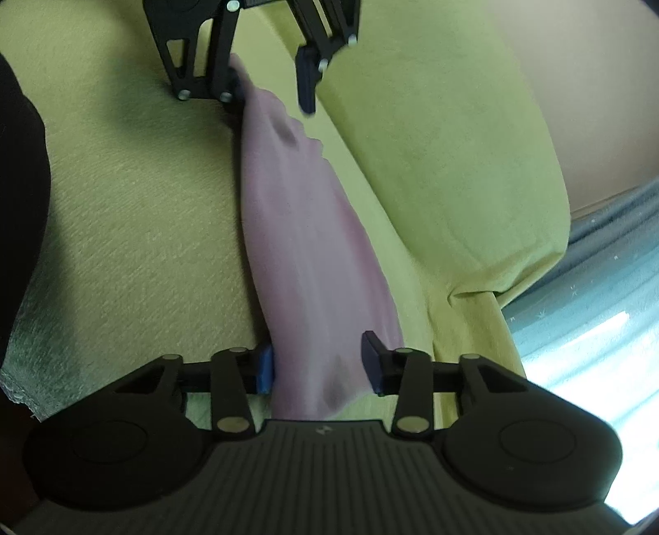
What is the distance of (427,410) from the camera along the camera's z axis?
65 mm

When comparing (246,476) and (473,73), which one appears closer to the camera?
(246,476)

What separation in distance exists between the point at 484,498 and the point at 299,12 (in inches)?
9.98

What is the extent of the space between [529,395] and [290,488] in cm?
6.0

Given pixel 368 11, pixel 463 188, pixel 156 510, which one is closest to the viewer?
pixel 156 510

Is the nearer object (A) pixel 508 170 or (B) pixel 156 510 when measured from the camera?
(B) pixel 156 510

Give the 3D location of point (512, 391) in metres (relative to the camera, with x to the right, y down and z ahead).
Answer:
(0.051, 0.033, 0.072)

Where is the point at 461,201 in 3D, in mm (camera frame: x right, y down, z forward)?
(269, -153, 601)

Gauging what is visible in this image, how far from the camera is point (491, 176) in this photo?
56.4 cm

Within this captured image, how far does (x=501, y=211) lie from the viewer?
60.7cm

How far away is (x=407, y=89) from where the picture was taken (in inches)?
19.27

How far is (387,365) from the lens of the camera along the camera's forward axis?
10.2cm

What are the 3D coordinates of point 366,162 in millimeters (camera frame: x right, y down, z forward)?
(65, -220, 580)

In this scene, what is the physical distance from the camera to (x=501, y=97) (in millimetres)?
475

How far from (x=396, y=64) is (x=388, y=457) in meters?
0.595

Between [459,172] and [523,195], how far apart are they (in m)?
0.173

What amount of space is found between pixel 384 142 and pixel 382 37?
0.211m

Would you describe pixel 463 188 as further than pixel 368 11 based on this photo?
Yes

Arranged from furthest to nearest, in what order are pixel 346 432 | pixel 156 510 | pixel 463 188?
1. pixel 463 188
2. pixel 346 432
3. pixel 156 510

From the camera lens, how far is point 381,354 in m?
0.109

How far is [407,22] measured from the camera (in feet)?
1.341

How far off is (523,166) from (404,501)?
0.702m

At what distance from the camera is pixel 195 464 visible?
0.147 feet
